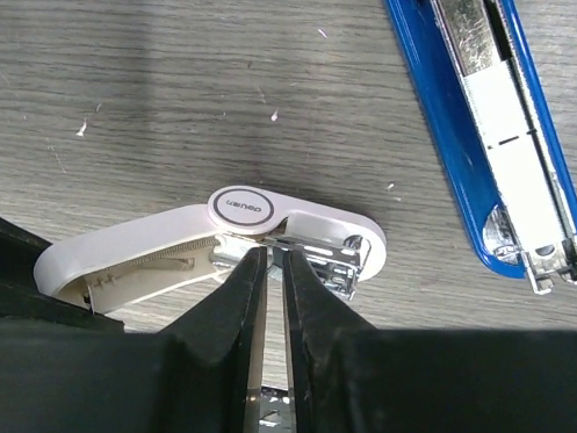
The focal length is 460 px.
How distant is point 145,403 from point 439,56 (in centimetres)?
13.4

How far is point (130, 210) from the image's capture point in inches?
7.54

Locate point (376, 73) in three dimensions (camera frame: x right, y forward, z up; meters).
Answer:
(0.030, 0.154, 0.048)

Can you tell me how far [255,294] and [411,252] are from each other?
0.282 feet

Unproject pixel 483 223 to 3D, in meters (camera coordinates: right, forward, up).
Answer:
(0.068, 0.158, -0.002)

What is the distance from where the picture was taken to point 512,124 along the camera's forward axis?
0.126 meters

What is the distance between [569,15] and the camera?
0.451 ft

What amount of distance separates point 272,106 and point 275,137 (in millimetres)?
12

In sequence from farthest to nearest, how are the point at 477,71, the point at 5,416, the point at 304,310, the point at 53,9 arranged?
the point at 53,9
the point at 477,71
the point at 304,310
the point at 5,416

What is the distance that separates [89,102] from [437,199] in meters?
0.137

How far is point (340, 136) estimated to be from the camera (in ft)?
0.538

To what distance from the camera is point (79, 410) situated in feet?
0.102

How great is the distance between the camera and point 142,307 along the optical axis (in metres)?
0.211

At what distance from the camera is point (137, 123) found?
0.175 metres

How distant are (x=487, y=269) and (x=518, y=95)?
0.075 metres

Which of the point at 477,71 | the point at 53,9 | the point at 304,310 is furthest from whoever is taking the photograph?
the point at 53,9

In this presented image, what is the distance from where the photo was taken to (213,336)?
0.078m

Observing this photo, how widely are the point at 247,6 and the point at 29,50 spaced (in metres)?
0.088

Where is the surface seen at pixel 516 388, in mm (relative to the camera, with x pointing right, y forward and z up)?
(16, 32, -12)

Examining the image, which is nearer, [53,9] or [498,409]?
[498,409]

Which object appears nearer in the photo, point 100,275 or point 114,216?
point 100,275

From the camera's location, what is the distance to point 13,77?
176 millimetres

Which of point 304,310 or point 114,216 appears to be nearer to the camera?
point 304,310
